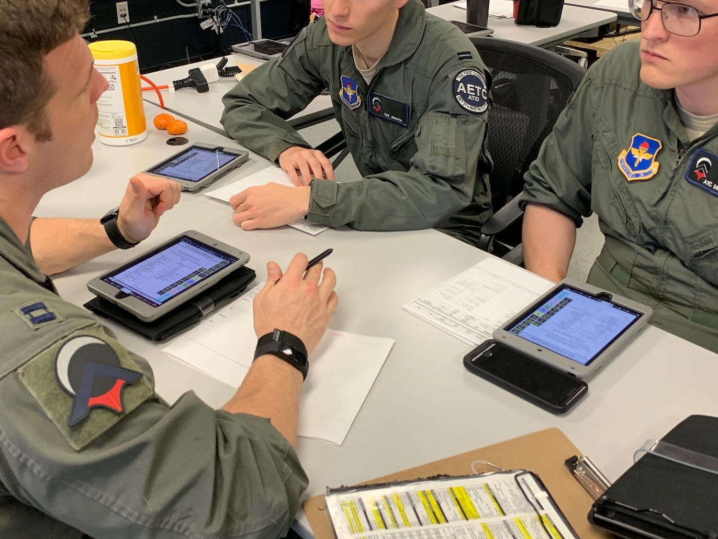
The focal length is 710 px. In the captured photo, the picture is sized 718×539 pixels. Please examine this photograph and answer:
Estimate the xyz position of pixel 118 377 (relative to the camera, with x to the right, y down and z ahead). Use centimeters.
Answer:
(-26, 11, 75)

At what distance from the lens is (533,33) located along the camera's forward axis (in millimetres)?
2912

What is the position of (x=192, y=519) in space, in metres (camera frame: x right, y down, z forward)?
(-0.18, 0.26, 0.76)

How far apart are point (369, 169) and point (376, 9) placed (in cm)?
50

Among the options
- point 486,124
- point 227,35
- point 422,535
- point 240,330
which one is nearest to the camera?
point 422,535

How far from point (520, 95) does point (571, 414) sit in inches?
43.0

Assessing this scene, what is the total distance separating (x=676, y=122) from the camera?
1412 mm

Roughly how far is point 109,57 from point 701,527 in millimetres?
1577

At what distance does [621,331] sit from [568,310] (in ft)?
0.30

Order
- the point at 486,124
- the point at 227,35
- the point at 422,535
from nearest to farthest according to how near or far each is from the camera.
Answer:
the point at 422,535 → the point at 486,124 → the point at 227,35

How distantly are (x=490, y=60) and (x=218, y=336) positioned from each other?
1205mm

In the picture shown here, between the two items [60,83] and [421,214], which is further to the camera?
[421,214]

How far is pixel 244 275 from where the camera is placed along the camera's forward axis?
127 cm

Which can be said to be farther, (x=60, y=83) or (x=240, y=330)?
(x=240, y=330)

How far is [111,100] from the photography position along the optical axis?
182 cm

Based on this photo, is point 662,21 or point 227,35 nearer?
point 662,21

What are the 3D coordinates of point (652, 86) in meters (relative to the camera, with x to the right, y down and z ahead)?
(0.57, -0.35, 1.38)

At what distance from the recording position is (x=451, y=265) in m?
1.37

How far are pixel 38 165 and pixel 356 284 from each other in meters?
0.61

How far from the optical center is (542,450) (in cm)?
95

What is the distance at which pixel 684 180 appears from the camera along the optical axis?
1.39 m

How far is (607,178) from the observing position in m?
1.53

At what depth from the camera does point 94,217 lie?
1514mm
